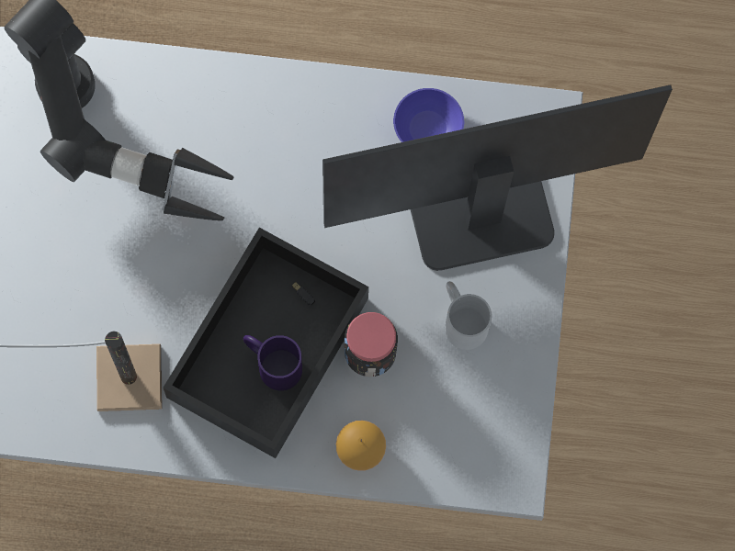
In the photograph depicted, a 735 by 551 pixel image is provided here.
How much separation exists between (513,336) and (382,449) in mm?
293

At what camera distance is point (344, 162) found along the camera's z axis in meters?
3.15

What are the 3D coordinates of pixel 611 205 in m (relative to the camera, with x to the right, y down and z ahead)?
(0.503, -0.145, 4.505)

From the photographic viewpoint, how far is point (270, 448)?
11.122ft

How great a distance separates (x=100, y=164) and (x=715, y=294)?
1540mm

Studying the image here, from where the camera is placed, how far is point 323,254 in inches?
139.52

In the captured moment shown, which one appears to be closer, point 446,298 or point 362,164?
point 362,164

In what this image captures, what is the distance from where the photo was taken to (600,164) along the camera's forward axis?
136.19 inches

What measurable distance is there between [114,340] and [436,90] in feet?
2.36

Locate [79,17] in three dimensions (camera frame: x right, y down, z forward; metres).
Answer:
(-0.606, -0.542, 4.597)

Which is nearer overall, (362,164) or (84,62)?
(362,164)

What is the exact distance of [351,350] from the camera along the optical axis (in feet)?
11.13

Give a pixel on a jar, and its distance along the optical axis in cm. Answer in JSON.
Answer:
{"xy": [370, 344], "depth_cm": 339.0}

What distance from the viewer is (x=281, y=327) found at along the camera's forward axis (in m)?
3.51

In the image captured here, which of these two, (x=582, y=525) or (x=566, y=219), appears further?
(x=582, y=525)

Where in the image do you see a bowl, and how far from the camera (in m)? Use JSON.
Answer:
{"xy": [426, 115], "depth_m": 3.606}

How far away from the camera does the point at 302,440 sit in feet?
11.36

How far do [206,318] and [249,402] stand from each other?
0.15m

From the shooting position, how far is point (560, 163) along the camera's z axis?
11.170 ft
